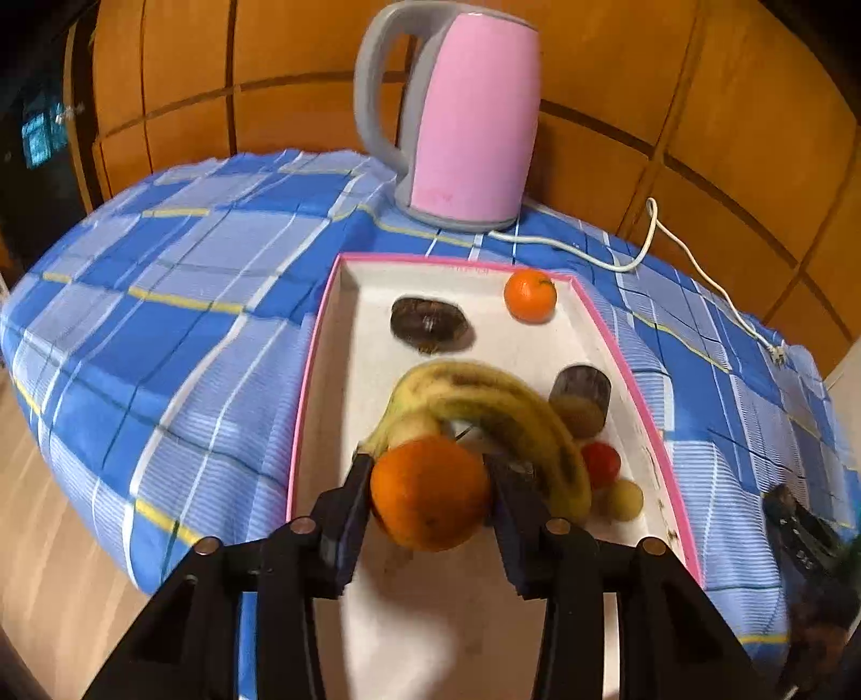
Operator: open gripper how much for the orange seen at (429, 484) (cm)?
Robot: 3.8
